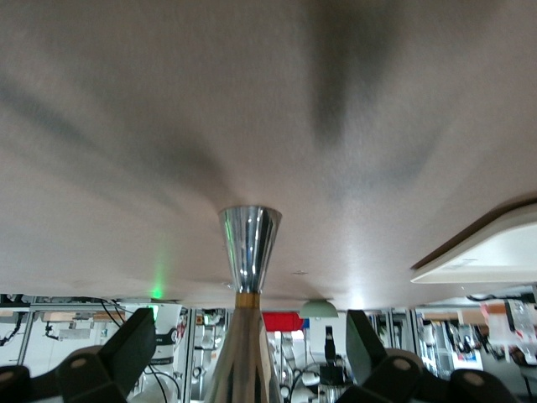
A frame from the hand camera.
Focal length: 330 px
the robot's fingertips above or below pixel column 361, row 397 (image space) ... above
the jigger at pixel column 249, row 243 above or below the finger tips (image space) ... above
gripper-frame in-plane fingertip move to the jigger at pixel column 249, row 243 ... left: 0.003 meters and up: 0.037 meters
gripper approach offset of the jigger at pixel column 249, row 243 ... 0.034 meters
